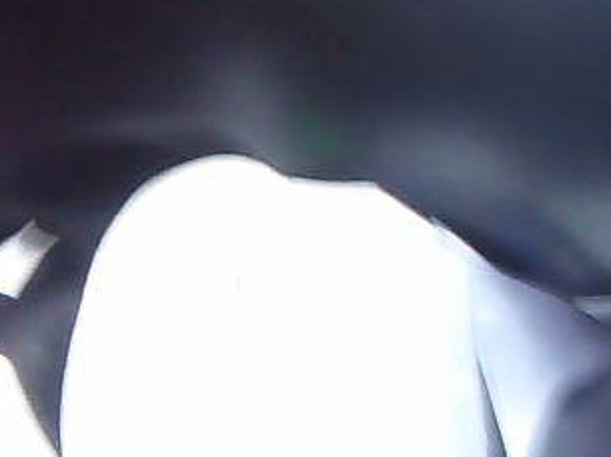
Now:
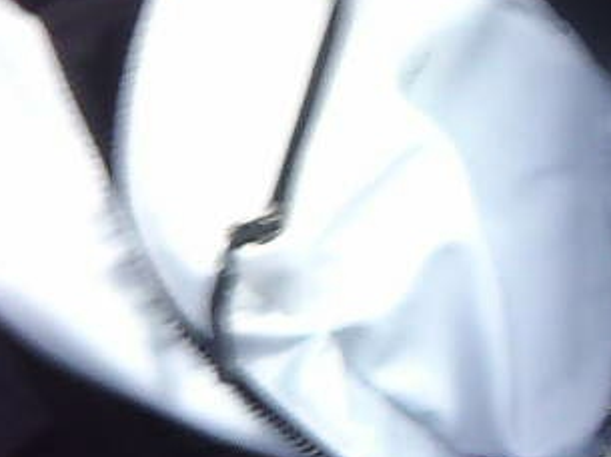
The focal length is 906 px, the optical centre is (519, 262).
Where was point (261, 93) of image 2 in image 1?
[165, 374]
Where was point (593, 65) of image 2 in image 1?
[469, 265]
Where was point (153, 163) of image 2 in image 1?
[84, 447]
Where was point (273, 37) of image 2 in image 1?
[173, 327]
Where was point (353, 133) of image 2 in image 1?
[241, 389]
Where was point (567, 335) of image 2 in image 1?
out of view
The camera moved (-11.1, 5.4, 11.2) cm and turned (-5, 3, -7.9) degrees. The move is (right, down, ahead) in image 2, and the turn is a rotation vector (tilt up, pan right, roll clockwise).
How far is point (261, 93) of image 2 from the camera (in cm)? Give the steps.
Match in image 1: (165, 374)
Lens distortion: small
Without the rotation = (165, 374) rotated by (5, -3, 7.9) degrees = (104, 242)
Shift in x = 104 - 261 = -157 px
Pixels from centre = 104 - 519 = -415 px
Depth = (focal length * move right - pixels from centre * move ahead) / shift = (906 * (-11.1) - (-415) * 11.2) / (-157) = (-10056.6 - (-4648)) / (-157) = -5408.6 / (-157) = 34.4 cm
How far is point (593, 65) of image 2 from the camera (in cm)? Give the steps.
Match in image 1: (469, 265)
Lens distortion: small
Without the rotation = (469, 265) rotated by (5, -3, 7.9) degrees = (427, 176)
Shift in x = 427 - 593 = -166 px
Pixels from centre = 427 - 519 = -92 px
Depth = (focal length * move right - pixels from centre * move ahead) / shift = (906 * (-11.1) - (-92) * 11.2) / (-166) = (-10056.6 - (-1030.4)) / (-166) = -9026.2 / (-166) = 54.4 cm
